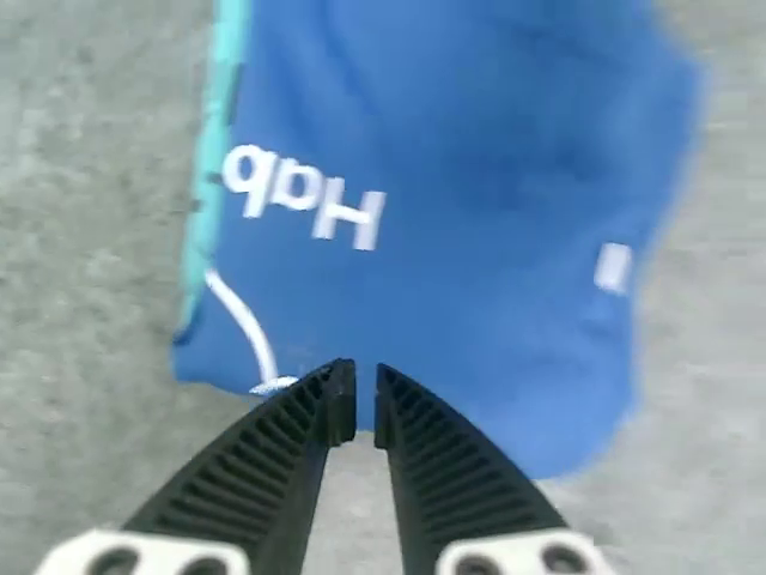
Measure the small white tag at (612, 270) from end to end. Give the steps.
True size ≈ 2.0 cm
Opposite edges: (609, 291), (618, 244)
Apparent size = √((618 - 609)² + (291 - 244)²) = 48 px
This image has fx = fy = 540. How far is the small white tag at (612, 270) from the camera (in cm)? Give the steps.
Distance from the camera = focal length · true size / apparent size = 540 · 2.0 / 48 = 22.5 cm
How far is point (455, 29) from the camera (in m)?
0.20
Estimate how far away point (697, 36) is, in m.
0.22
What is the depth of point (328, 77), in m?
0.19
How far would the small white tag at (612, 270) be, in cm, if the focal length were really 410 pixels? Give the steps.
Distance from the camera = focal length · true size / apparent size = 410 · 2.0 / 48 = 17.1 cm
